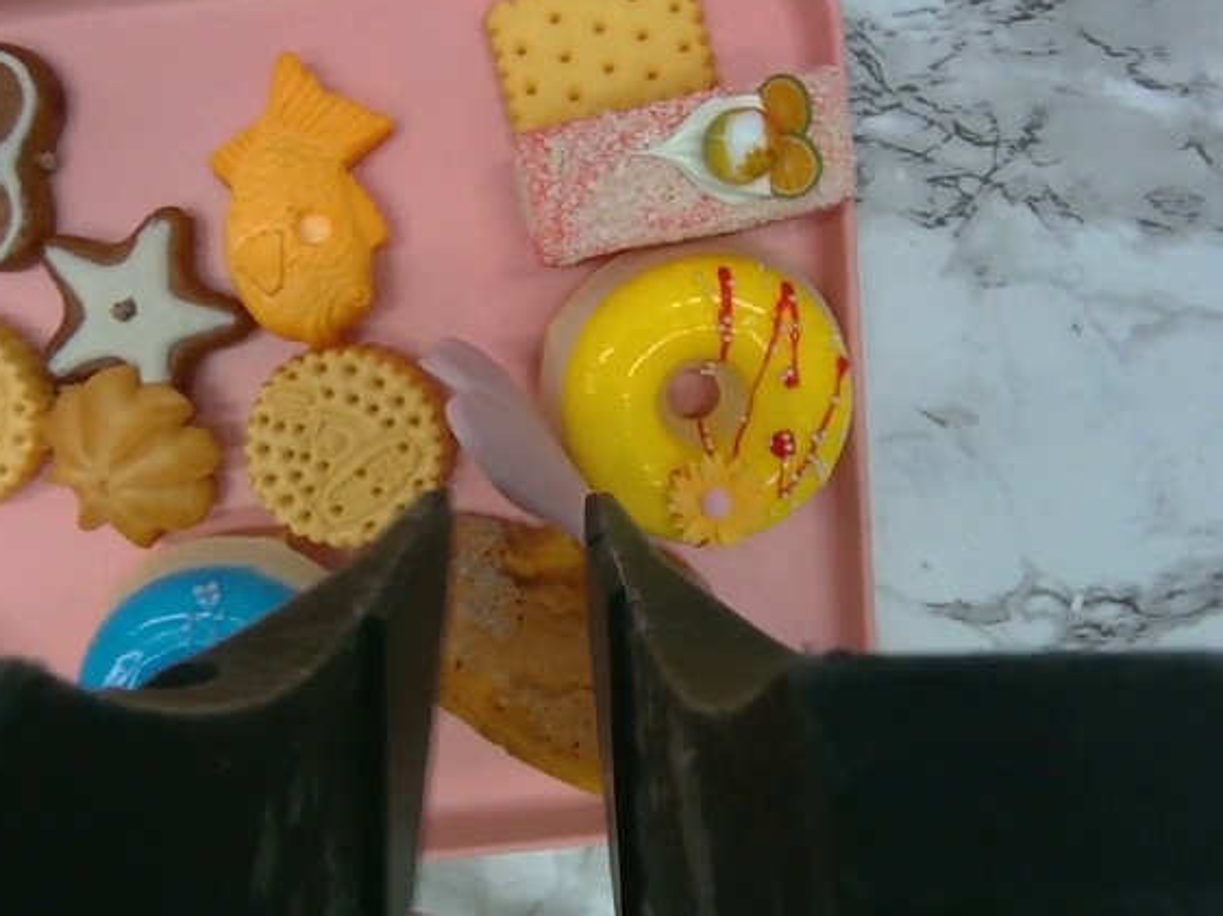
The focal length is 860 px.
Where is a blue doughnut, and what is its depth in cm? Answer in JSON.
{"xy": [192, 610], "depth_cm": 18.7}
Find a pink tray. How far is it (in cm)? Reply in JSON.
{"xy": [164, 40], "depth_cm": 19.4}
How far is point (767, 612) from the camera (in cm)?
21.5
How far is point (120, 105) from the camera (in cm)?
19.6
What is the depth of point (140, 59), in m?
0.195
